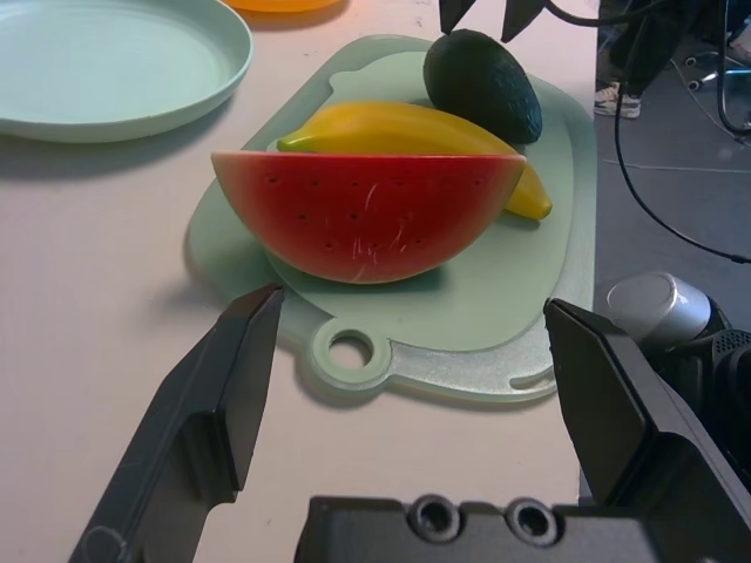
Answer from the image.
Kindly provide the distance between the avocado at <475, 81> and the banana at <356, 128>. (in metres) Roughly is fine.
It comes to 0.10 m.
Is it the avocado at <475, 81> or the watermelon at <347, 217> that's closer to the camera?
The watermelon.
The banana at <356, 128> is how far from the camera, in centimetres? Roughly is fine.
Approximately 28 cm.
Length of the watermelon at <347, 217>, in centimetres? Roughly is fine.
It's about 11 cm long.
